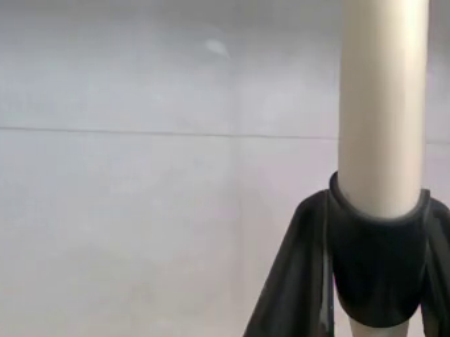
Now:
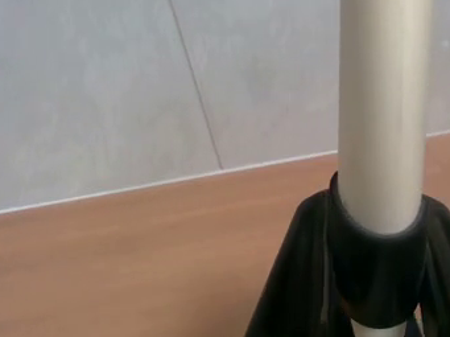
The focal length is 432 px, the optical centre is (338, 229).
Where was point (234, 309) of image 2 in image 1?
out of view
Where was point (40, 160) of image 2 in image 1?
[91, 329]
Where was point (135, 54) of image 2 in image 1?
[198, 264]
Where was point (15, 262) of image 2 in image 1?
out of view
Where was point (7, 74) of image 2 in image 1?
[96, 266]
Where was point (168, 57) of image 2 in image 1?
[222, 268]
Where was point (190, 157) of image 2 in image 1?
out of view
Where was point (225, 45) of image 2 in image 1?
[267, 265]
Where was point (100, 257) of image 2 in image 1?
out of view
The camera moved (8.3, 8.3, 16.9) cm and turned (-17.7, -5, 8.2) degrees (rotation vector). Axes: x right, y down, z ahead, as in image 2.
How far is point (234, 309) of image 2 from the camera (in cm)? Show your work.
In image 1: out of view, so can't triangulate
Depth ≈ 43.2 cm
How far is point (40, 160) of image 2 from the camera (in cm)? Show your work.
In image 1: (91, 329)
Lens distortion: small
Corrected for the turn = (91, 329) rotated by (17.7, 5, -8.2) degrees = (152, 222)
Shift in x = 152 - 40 = 112 px
Pixels from centre = 152 - 338 = -186 px
Depth = (focal length · move right - pixels from centre · move ahead) / shift = (432 · 8.3 - (-186) · 16.9) / 112 = (3585.6 - (-3143.4)) / 112 = 6729 / 112 = 60.1 cm
